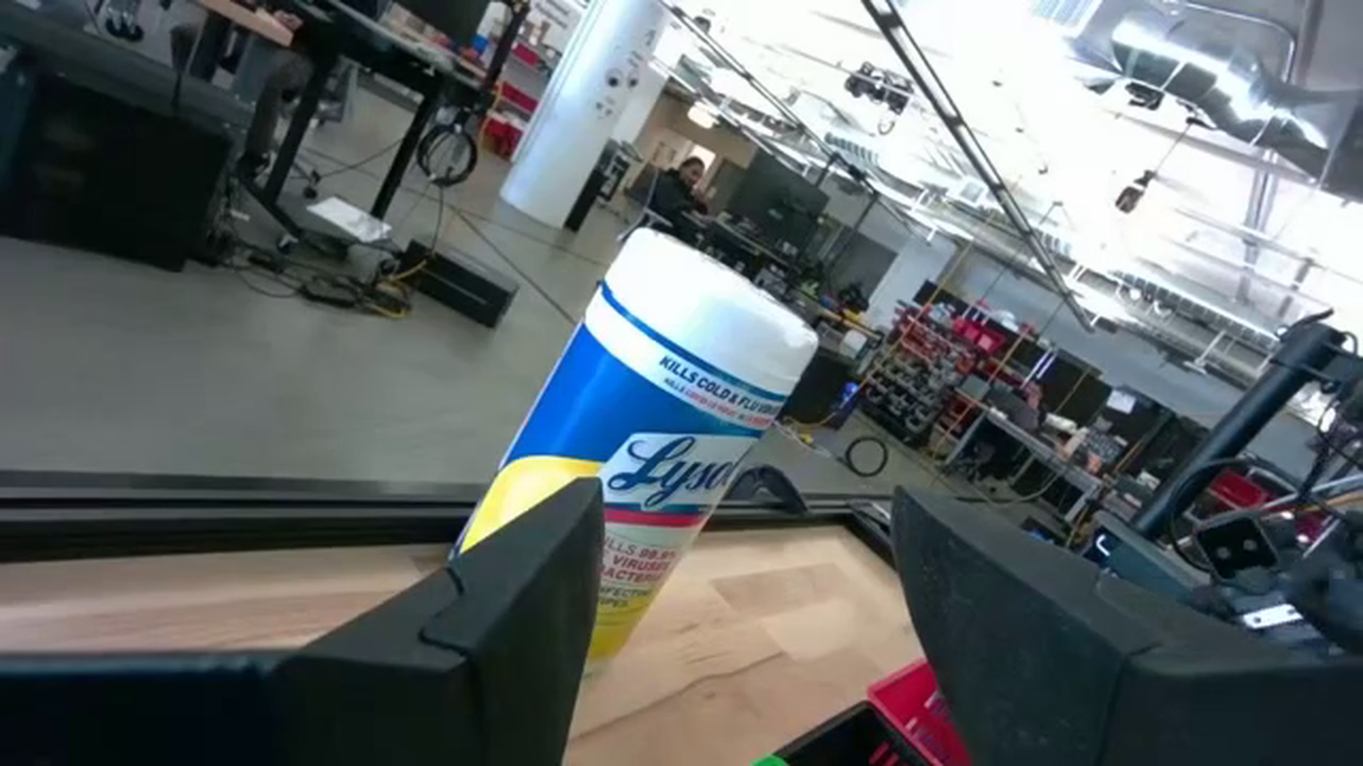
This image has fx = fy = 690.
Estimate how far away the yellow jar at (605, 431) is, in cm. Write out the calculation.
True span ≈ 9.6 cm
Endpoints: (541, 393), (718, 499)
Span in the image = √((718 - 541)² + (499 - 393)²) = 206 px
Distance = focal length × true span / span in the image = 690 × 9.6 / 206 = 32.2 cm
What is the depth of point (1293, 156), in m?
3.211
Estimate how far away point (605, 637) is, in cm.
33.3
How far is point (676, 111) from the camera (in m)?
5.031
